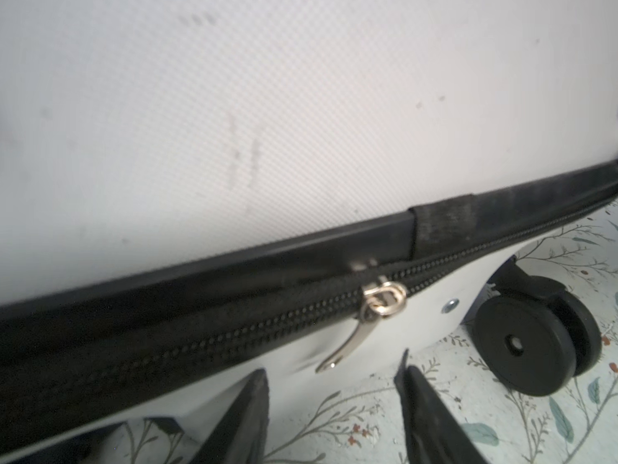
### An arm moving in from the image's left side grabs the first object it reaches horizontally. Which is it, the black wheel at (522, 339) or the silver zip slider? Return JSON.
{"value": "the silver zip slider"}

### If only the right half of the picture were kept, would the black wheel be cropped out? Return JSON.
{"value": "no"}

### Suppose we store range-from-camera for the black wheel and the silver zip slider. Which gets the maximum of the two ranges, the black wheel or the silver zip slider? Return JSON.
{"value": "the black wheel"}

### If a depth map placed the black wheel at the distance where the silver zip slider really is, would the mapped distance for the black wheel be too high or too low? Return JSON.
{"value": "too low"}

